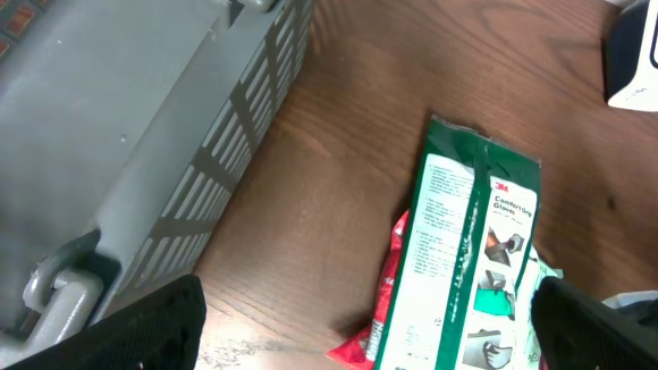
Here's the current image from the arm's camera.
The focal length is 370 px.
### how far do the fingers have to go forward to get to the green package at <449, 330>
The green package at <449, 330> is 0.161 m ahead.

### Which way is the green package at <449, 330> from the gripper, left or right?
Right, no doubt.

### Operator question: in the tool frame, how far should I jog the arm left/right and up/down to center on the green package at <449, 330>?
The gripper should go 0.076 m right and 0.206 m down.

